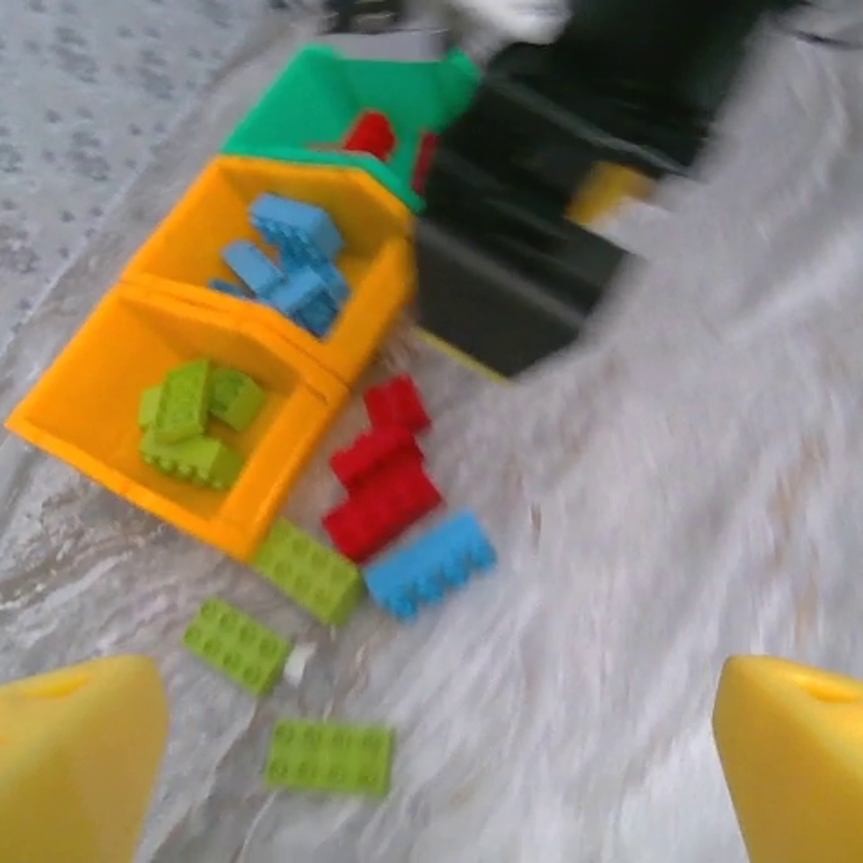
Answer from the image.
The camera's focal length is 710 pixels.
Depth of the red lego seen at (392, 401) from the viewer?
42.5 cm.
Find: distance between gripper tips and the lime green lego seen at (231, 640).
33.0 cm.
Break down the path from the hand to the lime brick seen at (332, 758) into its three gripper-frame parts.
Left by 4.9 cm / down by 22.0 cm / forward by 17.1 cm.
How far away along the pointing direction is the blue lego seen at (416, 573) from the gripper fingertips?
22.0 cm.
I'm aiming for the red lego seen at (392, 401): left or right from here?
Left.
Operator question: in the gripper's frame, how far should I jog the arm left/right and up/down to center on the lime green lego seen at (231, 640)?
Left by 11.3 cm / down by 20.3 cm.
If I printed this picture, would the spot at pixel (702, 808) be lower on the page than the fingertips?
Yes.
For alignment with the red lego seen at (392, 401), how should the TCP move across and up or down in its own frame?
Left by 2.6 cm / down by 9.7 cm.
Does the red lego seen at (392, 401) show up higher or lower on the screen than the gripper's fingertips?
Higher.
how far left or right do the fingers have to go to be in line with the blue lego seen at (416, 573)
Left by 1.0 cm.
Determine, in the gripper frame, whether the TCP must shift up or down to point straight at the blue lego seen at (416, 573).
Down.
